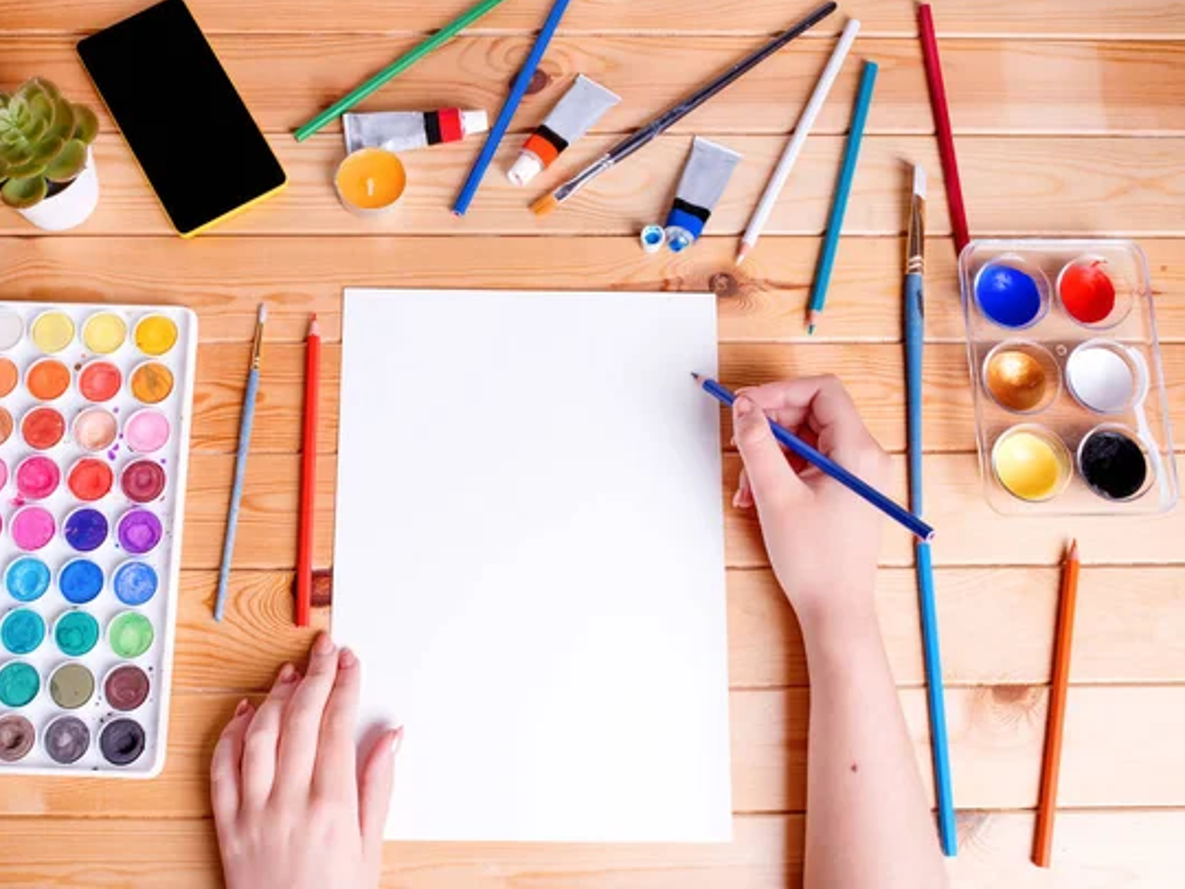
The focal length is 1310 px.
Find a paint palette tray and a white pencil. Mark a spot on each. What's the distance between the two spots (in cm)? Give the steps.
Paint palette tray: at (53, 541), depth ~ 72.0 cm
White pencil: at (797, 139), depth ~ 77.3 cm
Offset in the image plane ~ 48.0 cm
Depth offset = 77.3 - 72.0 = 5.3 cm
Total distance = sqrt(offset in the image plane**2 + depth offset**2) = sqrt(48.0**2 + 5.3**2) = 48.3 cm
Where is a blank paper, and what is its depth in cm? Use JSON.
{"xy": [536, 563], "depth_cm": 72.7}
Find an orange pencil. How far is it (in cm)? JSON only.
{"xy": [1056, 707], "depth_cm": 71.8}
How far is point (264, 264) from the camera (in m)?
0.756
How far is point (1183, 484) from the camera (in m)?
0.747
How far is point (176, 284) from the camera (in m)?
0.753
